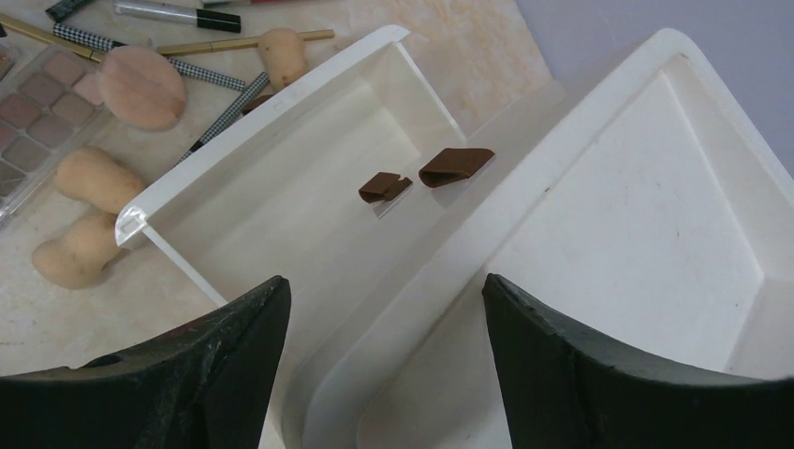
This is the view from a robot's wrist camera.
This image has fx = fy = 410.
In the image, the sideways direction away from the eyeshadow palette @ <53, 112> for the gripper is right.
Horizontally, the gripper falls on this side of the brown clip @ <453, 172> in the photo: left
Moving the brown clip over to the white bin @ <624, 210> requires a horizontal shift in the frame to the right.
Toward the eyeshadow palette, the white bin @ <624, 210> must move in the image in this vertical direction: up.
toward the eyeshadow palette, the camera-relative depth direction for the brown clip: farther
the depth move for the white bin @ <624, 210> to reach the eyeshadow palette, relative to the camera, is farther
